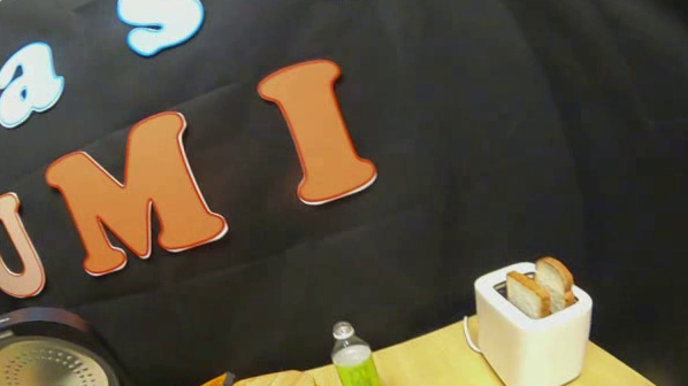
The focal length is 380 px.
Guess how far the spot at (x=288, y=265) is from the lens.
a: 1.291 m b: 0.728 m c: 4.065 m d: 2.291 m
b
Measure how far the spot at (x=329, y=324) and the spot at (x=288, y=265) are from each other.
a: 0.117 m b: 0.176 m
b
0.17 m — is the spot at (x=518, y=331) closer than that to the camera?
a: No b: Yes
a
